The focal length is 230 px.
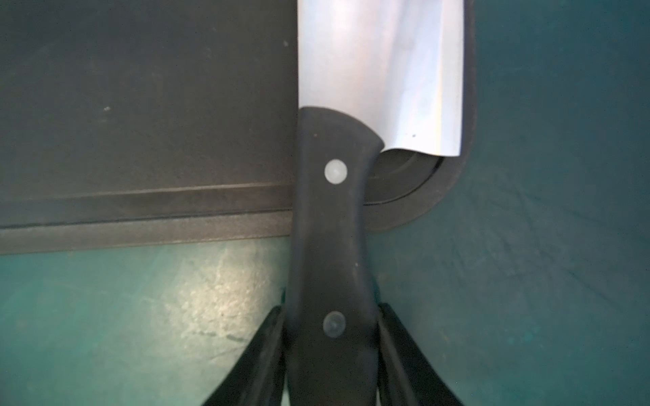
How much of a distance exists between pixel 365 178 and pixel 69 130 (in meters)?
0.12

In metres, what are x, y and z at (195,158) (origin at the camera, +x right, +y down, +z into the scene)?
(-0.054, -0.015, 0.095)

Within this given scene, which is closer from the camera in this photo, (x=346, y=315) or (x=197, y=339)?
(x=346, y=315)

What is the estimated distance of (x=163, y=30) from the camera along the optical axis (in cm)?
9.3

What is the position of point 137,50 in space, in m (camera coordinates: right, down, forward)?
(-0.076, -0.055, 0.093)

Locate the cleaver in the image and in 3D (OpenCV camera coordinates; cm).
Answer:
[380,70], at (2.1, -4.4, 8.6)

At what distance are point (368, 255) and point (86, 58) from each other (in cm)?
13.9

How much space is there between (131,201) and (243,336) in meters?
0.07

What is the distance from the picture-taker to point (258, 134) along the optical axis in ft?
0.31

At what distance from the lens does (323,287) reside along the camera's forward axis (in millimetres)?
78

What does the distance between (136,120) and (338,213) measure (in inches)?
3.55

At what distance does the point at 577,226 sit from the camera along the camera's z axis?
0.10m

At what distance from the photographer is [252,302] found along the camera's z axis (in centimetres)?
9.8

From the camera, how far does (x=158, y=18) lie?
9.3cm

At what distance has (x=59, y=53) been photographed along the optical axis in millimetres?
92

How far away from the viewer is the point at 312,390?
2.91 inches
